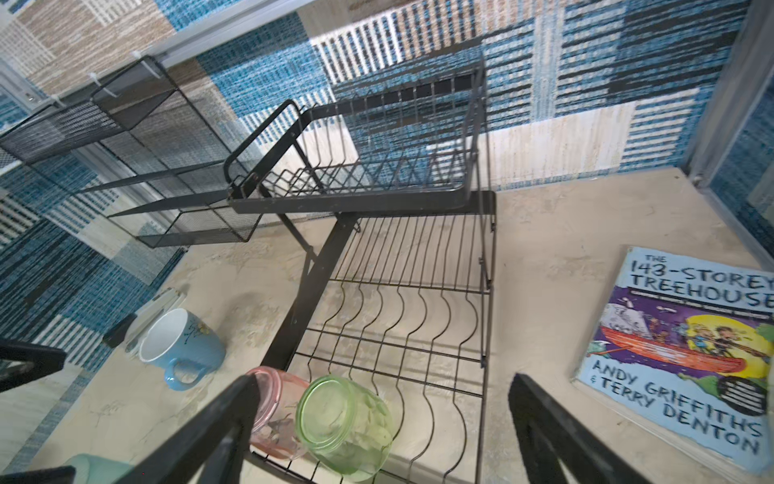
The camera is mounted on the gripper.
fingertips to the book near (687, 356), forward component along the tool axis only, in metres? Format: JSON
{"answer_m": 0.133}
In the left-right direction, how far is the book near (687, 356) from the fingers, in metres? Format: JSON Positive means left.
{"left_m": -0.302}
